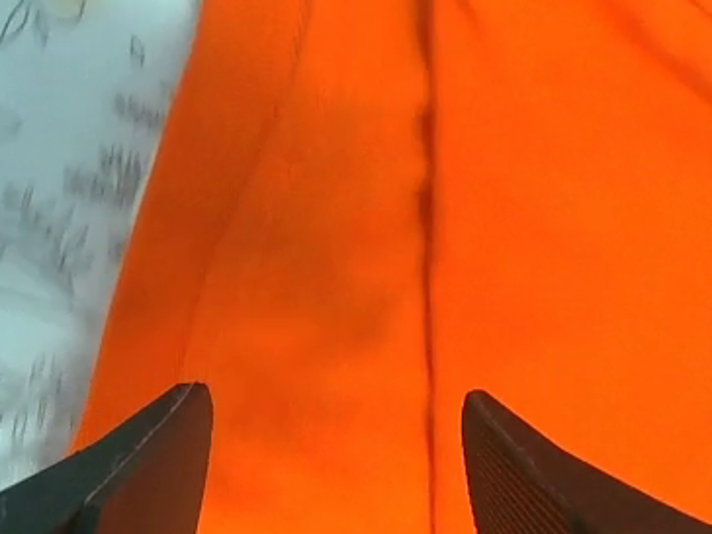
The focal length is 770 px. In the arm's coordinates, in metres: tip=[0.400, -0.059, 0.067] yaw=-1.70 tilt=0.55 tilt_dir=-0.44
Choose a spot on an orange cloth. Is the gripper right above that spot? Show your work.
Orange cloth: at (589, 128)
Where the gripper would land: (300, 328)
Gap right in the image ≈ 0.067 m
Gap up in the image ≈ 0.047 m
Image right, in the arm's axes = (cos(yaw), sin(yaw)) = (cos(-1.70), sin(-1.70)) = (-0.129, -0.992)
Image up, in the arm's axes = (-sin(yaw), cos(yaw)) = (0.992, -0.129)
Move = gap right × image right + gap up × image up = 0.067 × (-0.129, -0.992) + 0.047 × (0.992, -0.129) = (0.038, -0.073) m
Goal = tip + move = (0.400, -0.059) + (0.038, -0.073) = (0.438, -0.132) m
Length of the move = √(0.038² + (-0.073)²) = 0.082 m
Lined up (within 0.02 m)? 0.082 ≥ 0.02, so no
